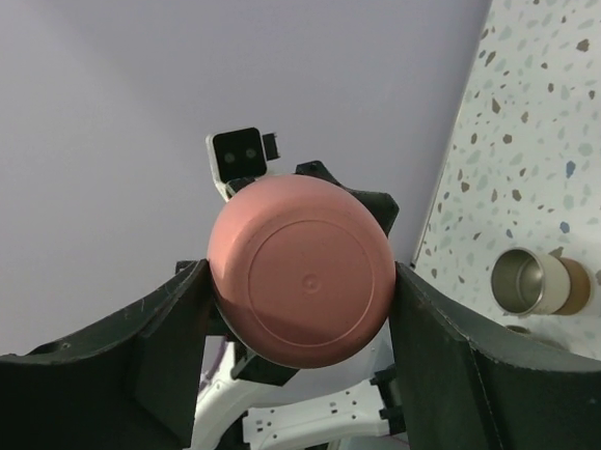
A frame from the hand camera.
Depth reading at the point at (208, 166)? About 69.1 centimetres.
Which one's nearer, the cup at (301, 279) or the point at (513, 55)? The cup at (301, 279).
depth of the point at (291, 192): About 12.5 centimetres.
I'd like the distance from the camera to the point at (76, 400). About 6.3 centimetres.
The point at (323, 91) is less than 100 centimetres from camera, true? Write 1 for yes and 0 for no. 1
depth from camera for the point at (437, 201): About 75.4 centimetres.
